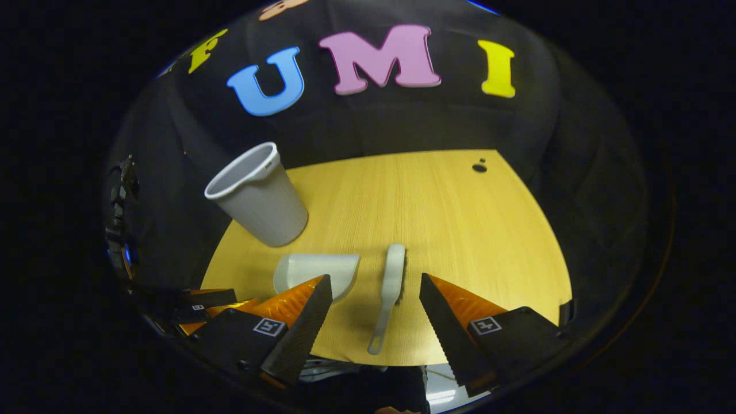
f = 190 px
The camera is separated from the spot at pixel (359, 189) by 59 cm.
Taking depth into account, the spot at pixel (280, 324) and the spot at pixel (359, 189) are 54 cm apart.
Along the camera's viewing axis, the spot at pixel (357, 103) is 54 cm out.
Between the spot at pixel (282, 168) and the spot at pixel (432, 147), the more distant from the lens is the spot at pixel (432, 147).
